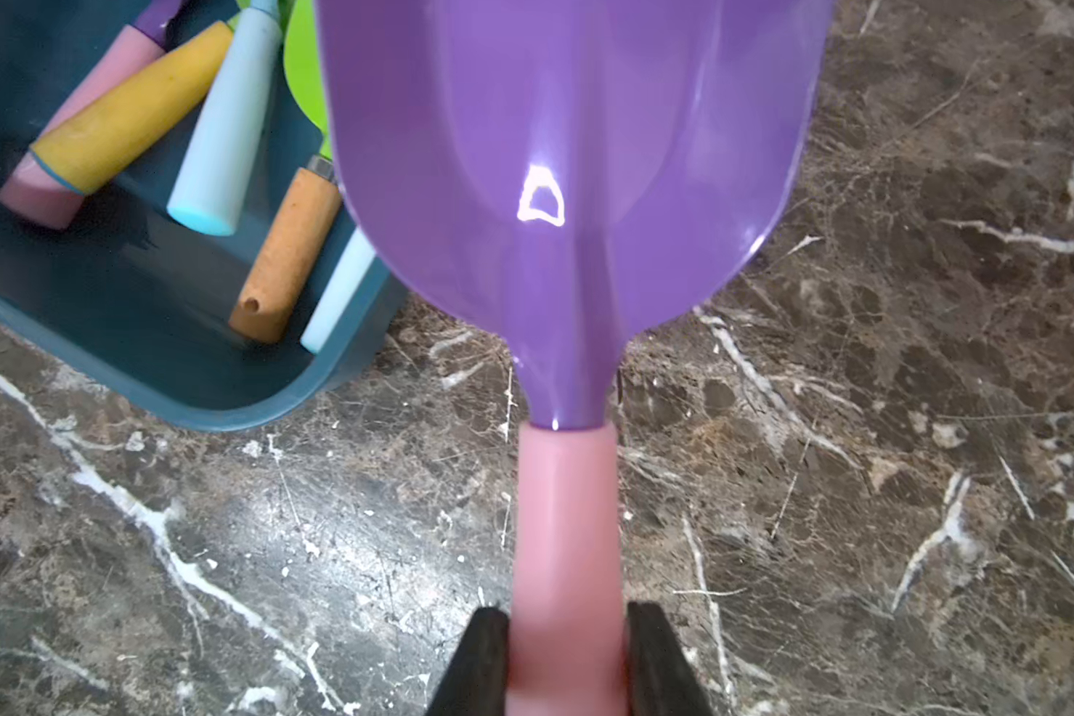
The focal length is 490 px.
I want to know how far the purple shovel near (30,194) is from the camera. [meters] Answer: 0.226 meters
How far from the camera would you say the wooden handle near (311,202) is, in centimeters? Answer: 23.2 centimeters
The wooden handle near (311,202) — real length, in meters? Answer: 0.078 meters
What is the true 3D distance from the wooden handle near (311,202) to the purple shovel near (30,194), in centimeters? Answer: 12.8 centimeters
